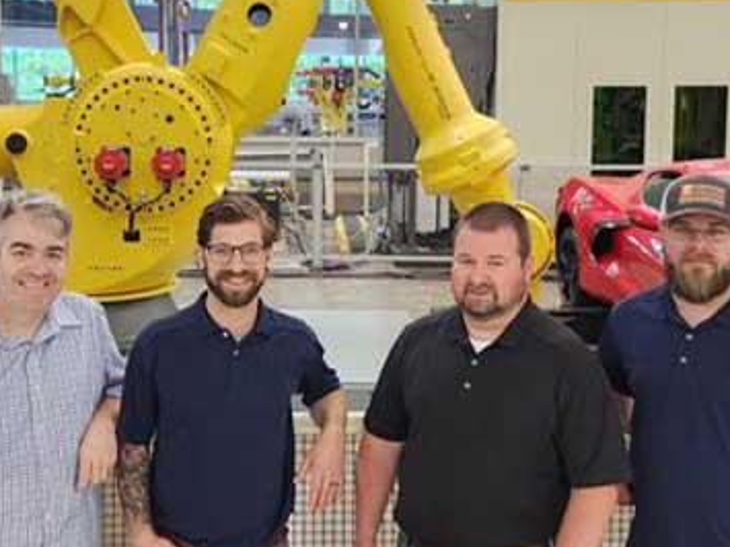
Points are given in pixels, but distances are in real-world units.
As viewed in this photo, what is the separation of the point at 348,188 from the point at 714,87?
9.92 m

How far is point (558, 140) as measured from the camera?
510 inches

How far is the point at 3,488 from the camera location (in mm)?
2531

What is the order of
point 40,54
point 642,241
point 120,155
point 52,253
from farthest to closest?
point 40,54
point 642,241
point 120,155
point 52,253

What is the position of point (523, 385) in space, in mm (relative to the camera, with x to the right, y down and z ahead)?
(319, 227, 2567)

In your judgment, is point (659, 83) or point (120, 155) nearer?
point (120, 155)

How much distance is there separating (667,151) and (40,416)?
11300 millimetres

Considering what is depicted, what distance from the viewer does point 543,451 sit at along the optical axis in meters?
2.58

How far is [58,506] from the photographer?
2.59 meters

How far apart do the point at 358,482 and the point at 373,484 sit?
4cm

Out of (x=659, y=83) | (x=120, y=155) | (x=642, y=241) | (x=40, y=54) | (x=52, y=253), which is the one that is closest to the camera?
(x=52, y=253)

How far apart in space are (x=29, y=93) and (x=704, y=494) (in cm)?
1906

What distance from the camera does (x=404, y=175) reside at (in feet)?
45.2

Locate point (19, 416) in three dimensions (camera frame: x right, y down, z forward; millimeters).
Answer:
(-710, 294, 2535)

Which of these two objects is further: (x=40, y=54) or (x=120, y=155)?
(x=40, y=54)

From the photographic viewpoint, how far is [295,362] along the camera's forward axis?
2.76 meters

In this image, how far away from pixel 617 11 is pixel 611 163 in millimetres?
1554

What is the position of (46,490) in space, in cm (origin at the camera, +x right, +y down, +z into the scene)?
(-66, 45, 257)

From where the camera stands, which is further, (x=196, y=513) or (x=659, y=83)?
(x=659, y=83)

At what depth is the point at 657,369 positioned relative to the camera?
8.83 feet

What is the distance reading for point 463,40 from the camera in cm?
1318

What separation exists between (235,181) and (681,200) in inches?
468

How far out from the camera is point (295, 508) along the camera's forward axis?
2950 millimetres
